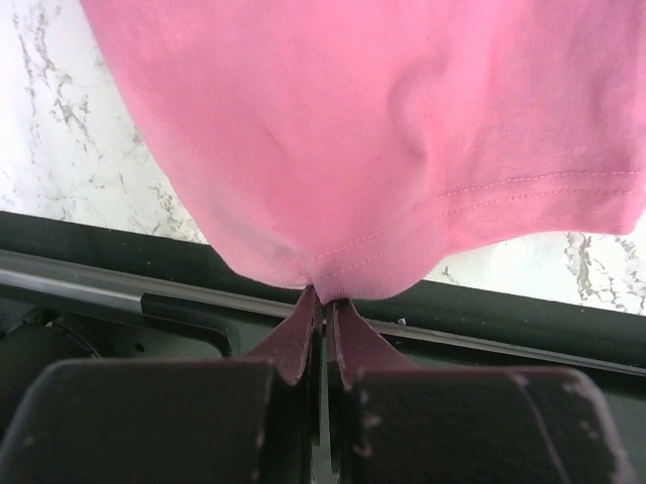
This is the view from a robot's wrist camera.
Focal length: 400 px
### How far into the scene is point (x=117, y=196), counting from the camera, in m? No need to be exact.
0.19 m

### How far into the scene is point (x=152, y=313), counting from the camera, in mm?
215 mm

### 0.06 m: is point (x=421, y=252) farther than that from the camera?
yes

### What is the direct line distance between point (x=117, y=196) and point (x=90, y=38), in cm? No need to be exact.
7 cm

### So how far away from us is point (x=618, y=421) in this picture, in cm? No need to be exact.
17 cm

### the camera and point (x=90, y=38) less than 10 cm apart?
no

